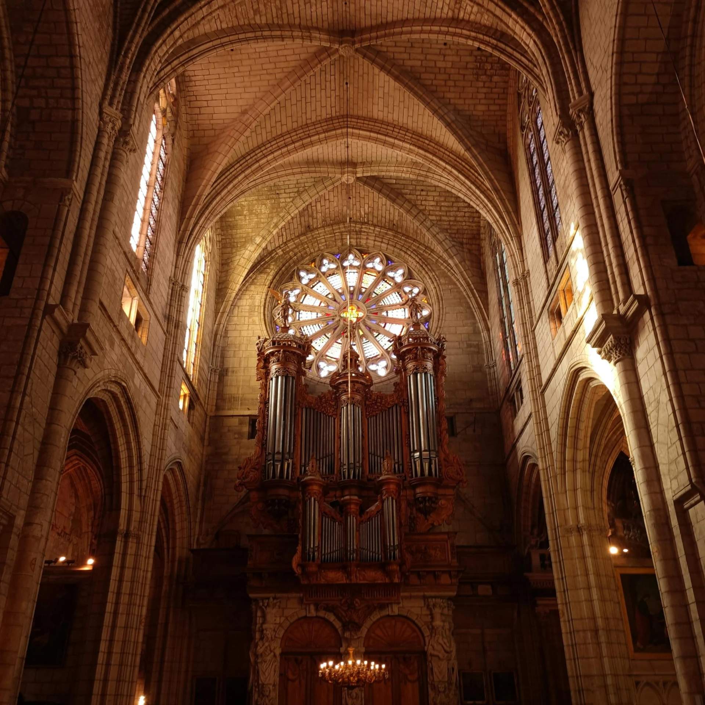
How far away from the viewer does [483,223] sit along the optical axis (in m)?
20.7

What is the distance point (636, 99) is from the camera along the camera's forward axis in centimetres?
1081

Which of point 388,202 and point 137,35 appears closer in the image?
point 137,35

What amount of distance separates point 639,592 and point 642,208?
8379mm

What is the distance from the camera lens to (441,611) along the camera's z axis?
14789 mm

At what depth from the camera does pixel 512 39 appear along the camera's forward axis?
13922 mm

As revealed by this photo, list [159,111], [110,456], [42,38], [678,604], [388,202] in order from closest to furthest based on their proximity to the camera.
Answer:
[678,604] < [42,38] < [110,456] < [159,111] < [388,202]

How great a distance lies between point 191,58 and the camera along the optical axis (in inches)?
555

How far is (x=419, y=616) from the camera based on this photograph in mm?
14789

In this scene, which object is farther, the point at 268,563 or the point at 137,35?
the point at 268,563

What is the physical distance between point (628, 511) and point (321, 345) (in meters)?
9.39

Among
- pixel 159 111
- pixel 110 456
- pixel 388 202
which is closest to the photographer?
pixel 110 456

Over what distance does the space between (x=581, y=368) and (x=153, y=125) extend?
9930 millimetres

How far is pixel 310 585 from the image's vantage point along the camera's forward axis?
47.3 feet

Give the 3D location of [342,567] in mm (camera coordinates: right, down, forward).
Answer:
(-206, 4237, 14305)

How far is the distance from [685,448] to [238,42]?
37.5 ft

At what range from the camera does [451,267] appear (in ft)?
69.7

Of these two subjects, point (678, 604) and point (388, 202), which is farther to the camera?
point (388, 202)

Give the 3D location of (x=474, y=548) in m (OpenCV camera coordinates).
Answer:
(2.74, 4.39, 16.28)

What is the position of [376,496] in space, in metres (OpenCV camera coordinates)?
(0.52, 3.14, 15.82)

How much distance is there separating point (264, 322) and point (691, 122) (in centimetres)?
1338

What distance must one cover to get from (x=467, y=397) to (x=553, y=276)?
6.32m

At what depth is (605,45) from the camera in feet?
36.5
